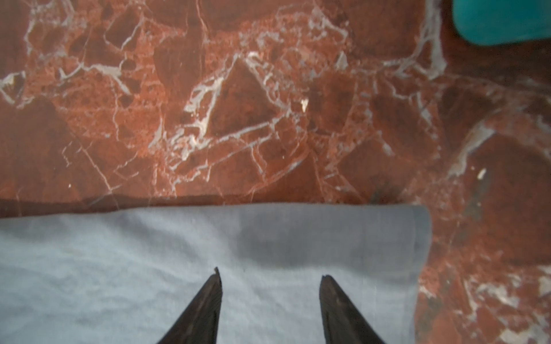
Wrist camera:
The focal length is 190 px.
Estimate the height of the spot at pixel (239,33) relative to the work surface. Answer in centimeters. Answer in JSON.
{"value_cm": 0.0}
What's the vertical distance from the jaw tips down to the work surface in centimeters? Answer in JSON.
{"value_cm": 2.8}
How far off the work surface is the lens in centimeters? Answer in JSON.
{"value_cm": 11.7}
